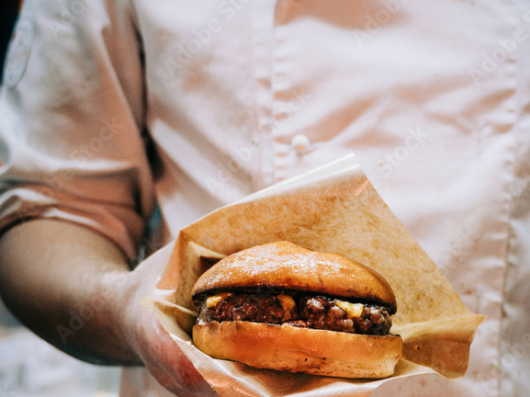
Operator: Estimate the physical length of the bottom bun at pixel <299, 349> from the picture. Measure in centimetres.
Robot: 10.9 cm.
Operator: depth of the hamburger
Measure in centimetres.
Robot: 49.2 cm.
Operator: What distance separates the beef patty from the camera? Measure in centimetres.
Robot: 49.2 cm.
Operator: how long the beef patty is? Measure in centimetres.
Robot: 10.6 cm.
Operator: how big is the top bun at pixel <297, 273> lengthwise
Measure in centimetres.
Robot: 10.1 cm.
